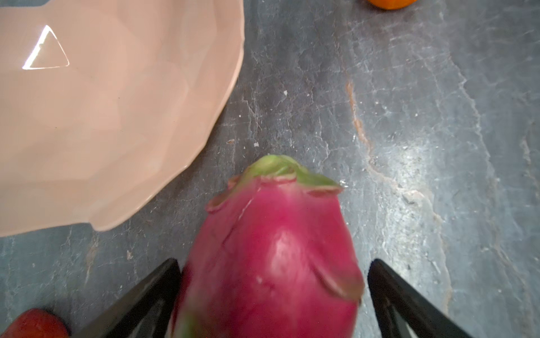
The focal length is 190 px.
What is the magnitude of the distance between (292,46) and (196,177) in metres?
0.15

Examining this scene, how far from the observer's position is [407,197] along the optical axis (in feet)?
0.46

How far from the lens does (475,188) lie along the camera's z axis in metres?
0.13

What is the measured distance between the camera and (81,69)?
7.81 inches

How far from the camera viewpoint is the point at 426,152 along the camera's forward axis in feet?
0.47

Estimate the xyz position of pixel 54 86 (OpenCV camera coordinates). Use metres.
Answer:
(-0.217, -0.071, 0.187)

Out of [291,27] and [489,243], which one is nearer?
[489,243]

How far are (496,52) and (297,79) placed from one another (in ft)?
0.52

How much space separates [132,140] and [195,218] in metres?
0.09

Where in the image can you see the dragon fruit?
(278, 234)

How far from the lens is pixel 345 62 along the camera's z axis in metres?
0.17

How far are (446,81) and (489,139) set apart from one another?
0.05 meters

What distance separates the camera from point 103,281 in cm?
16.5

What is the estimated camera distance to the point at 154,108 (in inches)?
7.40

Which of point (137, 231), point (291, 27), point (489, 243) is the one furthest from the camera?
point (291, 27)

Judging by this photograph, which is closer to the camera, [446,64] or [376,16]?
[446,64]

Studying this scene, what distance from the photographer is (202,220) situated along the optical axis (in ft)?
0.53

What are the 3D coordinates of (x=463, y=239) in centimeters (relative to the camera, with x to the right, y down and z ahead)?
(12.9, 4.8, 12.7)
